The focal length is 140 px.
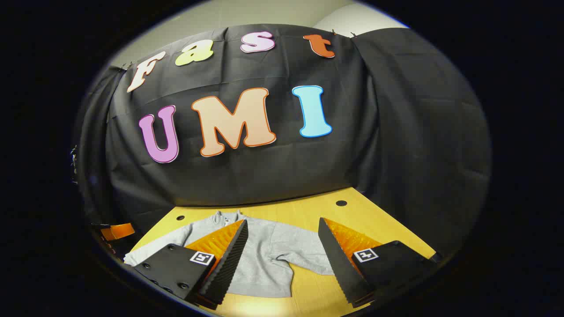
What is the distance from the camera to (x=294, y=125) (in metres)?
0.676

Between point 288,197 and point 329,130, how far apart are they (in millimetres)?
454

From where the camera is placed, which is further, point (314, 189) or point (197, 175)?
point (314, 189)

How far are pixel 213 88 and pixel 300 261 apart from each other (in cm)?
87.3

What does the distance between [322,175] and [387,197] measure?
60.4 centimetres

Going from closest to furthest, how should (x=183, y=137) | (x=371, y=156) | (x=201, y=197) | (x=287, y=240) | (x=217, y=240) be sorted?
(x=217, y=240) < (x=287, y=240) < (x=183, y=137) < (x=201, y=197) < (x=371, y=156)

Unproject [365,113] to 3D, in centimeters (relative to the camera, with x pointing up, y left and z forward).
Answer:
(36.6, -55.7, 77.7)

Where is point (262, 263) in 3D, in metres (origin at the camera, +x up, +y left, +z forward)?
(-0.335, 0.058, 0.310)

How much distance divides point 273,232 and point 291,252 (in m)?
0.136

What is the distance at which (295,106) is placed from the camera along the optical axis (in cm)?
66.9

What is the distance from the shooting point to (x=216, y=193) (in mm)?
667

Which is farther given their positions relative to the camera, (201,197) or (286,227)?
(201,197)

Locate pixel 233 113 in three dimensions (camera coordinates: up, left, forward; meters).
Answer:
(0.257, 0.228, 0.597)

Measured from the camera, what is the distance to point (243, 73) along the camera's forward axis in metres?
0.581

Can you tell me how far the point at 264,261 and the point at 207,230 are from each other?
0.293 metres

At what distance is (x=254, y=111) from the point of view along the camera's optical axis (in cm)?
62.1

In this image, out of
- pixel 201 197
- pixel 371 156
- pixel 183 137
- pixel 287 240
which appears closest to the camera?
pixel 287 240

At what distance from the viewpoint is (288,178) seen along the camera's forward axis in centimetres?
69.4

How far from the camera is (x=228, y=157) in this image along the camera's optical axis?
25.10 inches

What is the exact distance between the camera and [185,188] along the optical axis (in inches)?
24.36

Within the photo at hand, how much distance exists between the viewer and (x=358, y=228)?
443 millimetres

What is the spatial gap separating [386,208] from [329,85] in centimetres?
105.8
